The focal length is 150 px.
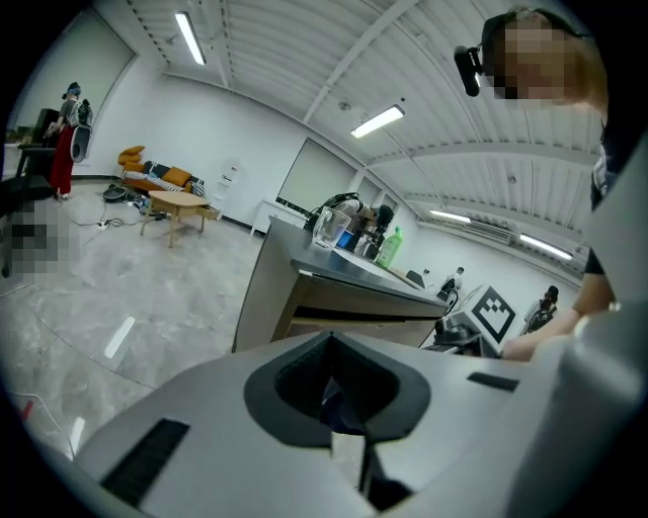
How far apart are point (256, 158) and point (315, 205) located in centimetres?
177.2

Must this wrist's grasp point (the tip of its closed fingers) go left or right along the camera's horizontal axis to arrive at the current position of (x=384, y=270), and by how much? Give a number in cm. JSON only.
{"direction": "right", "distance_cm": 28.7}

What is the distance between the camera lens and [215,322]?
0.80 m

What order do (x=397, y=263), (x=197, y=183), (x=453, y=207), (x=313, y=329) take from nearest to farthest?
(x=313, y=329) → (x=197, y=183) → (x=453, y=207) → (x=397, y=263)

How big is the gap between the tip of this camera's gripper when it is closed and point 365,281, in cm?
16.8

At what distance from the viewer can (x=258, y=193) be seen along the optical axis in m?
3.12

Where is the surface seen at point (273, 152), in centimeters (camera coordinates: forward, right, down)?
(290.5, -117.2, -237.6)

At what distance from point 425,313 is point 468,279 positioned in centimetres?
458.0

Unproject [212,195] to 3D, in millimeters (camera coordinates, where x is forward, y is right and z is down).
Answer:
(2483, -2255, -1247)

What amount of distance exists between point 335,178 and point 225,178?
258.1 centimetres

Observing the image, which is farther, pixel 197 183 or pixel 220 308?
pixel 197 183

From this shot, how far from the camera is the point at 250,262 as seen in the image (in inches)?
72.52

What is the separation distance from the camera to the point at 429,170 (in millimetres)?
2611

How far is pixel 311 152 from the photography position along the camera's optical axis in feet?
10.63

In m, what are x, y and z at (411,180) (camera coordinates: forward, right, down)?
(3.435, 2.203, -2.041)

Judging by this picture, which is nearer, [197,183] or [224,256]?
[224,256]

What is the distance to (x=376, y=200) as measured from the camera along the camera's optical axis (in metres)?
4.30

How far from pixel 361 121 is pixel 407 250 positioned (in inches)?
175.97

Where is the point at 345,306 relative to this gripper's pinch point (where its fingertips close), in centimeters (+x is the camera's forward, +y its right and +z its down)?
(15.2, 2.6, 3.0)

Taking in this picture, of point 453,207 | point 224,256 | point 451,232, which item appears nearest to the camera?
point 224,256

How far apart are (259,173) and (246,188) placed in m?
0.44

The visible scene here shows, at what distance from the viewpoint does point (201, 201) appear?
1612mm

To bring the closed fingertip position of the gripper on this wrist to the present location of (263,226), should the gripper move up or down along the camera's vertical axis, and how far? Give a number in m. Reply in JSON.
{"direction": "up", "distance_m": 0.745}

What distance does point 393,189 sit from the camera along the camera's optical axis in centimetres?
413.1

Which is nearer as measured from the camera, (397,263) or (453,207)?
(453,207)

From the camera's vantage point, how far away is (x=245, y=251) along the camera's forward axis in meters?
2.08

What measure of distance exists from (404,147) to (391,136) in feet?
1.94
